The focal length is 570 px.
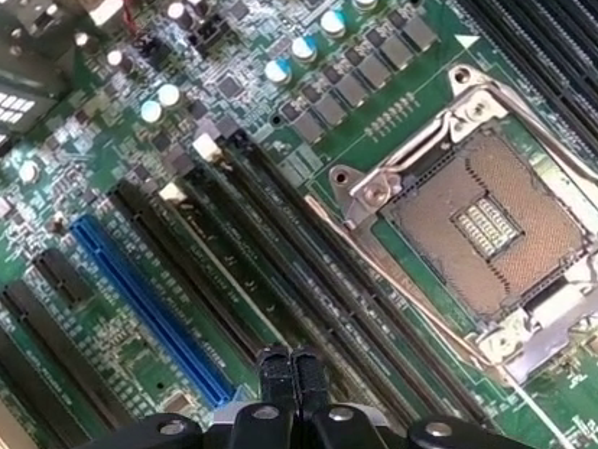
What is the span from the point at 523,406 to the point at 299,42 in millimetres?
154

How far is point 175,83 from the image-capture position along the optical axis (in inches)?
8.42

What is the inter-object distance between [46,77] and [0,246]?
0.236 feet

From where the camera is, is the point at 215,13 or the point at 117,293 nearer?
the point at 215,13

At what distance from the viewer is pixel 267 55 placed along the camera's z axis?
8.32 inches

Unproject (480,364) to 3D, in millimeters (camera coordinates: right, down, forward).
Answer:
(64, 50, 210)

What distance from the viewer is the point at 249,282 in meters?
0.213

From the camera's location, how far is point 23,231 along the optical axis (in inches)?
8.67

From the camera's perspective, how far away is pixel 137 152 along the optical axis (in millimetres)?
217

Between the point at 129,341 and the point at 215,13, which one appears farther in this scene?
the point at 129,341

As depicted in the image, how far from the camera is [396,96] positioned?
0.688ft

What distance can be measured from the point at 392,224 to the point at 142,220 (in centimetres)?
9.2

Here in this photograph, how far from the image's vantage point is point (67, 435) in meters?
0.216

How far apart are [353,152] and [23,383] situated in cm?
15.6

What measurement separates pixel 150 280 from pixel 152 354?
29 millimetres

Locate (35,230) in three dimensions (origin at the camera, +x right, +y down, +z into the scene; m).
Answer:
(-0.106, 0.002, 0.221)

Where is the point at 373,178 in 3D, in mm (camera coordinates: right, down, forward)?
(26, -17, 207)

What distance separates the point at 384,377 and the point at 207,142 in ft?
0.354

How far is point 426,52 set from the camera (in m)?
0.209

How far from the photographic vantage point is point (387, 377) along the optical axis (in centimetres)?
21.5
